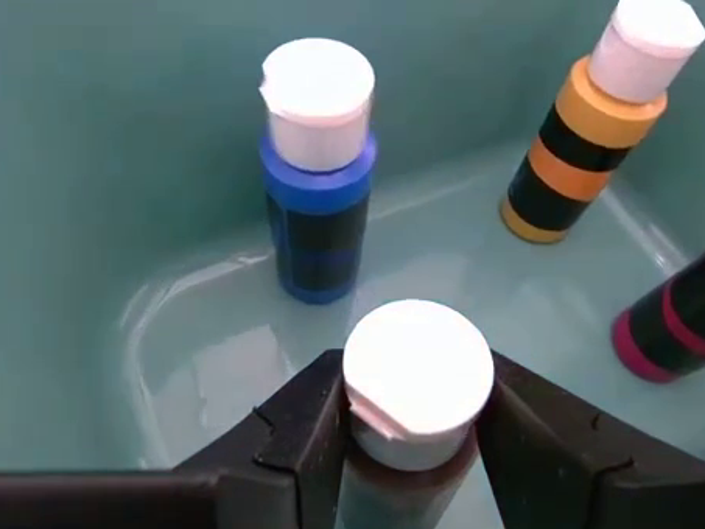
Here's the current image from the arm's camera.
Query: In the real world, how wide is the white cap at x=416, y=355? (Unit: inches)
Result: My estimate is 1.0 inches.
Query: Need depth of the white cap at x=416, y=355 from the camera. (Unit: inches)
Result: Around 3.5 inches.
